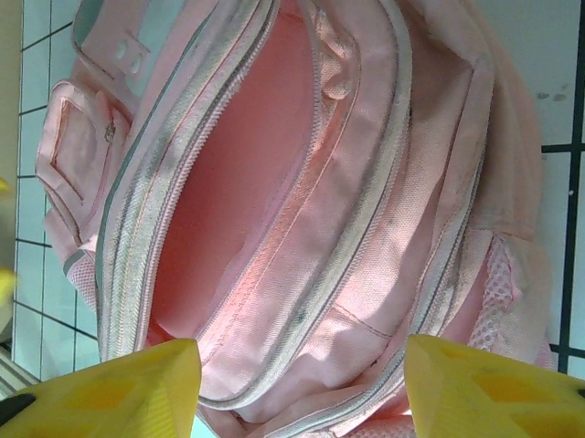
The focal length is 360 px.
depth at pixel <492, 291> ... 15.9 cm
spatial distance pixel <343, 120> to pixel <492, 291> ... 10.0 cm
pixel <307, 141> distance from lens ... 15.2 cm
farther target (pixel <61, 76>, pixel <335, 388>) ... Pixel <61, 76>
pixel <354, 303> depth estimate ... 16.8 cm
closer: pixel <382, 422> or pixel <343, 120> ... Pixel <343, 120>
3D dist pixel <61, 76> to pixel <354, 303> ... 52.8 cm
